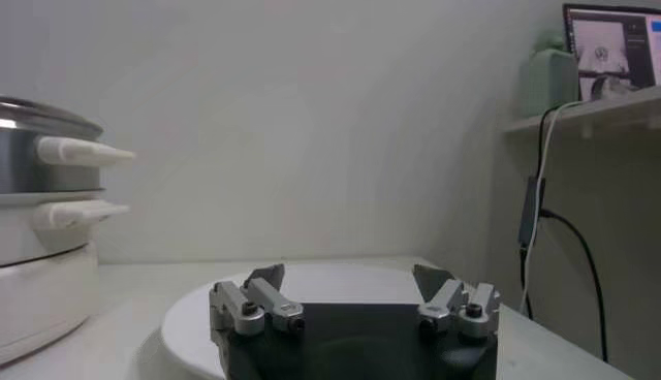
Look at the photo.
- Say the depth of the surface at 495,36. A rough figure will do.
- 77 centimetres
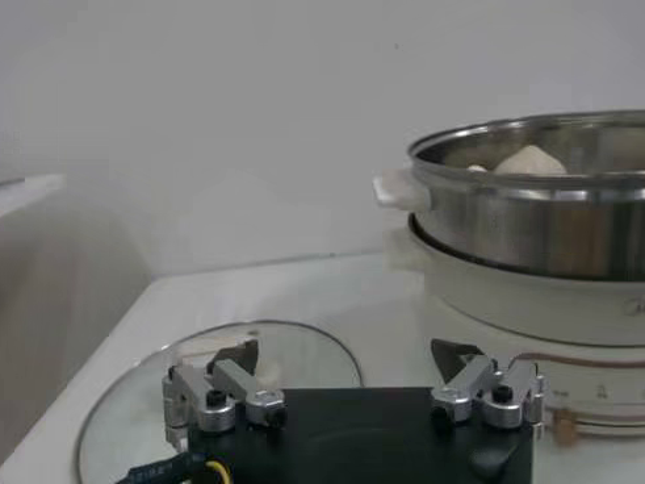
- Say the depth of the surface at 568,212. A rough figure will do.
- 28 centimetres
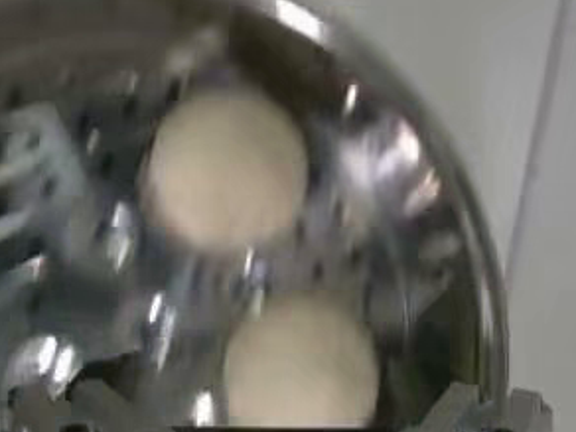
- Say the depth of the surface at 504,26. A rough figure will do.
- 59 centimetres
